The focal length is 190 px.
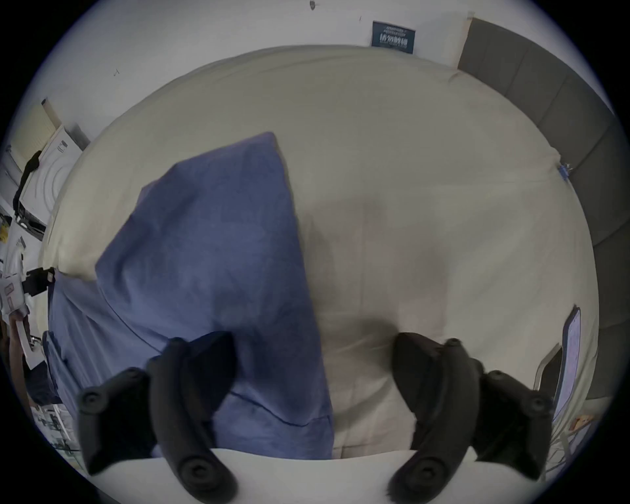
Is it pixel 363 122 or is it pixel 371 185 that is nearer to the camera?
pixel 371 185

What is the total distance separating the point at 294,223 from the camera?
0.121 metres

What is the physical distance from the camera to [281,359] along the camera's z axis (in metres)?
0.099

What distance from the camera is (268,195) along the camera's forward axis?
0.129 metres

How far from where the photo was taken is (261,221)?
0.406ft

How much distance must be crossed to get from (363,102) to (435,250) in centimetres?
18.1

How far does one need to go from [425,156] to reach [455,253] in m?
0.091

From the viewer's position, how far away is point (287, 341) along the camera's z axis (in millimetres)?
103

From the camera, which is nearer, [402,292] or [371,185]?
[402,292]

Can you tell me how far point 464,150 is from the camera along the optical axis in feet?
0.450

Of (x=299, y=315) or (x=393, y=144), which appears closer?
(x=299, y=315)

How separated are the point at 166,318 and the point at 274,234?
0.105 meters

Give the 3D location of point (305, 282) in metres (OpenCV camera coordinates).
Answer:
(-0.006, 0.018, 0.110)

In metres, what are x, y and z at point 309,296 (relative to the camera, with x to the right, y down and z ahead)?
(-0.003, 0.026, 0.108)

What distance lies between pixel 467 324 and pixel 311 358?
0.350ft

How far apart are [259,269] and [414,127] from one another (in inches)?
7.96

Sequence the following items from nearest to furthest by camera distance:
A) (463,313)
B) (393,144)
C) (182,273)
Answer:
(463,313)
(182,273)
(393,144)

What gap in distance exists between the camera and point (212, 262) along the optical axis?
117 millimetres

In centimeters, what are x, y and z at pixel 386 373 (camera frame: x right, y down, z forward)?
(4.3, 7.3, 9.2)

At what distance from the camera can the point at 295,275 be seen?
0.114m

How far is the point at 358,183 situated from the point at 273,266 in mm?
84

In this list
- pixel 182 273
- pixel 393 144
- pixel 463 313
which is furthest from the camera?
pixel 393 144

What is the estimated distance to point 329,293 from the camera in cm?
10.6
